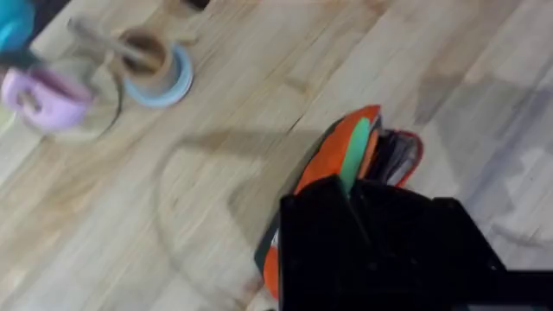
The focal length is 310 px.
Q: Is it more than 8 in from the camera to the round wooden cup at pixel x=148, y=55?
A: Yep
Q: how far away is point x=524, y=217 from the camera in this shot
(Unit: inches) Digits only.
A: 16.2
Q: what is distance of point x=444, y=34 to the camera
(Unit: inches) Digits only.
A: 16.6
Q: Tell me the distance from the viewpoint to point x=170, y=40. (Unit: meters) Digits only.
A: 0.392
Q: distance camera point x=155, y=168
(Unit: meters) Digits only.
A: 0.386
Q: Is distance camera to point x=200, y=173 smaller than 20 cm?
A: Nope
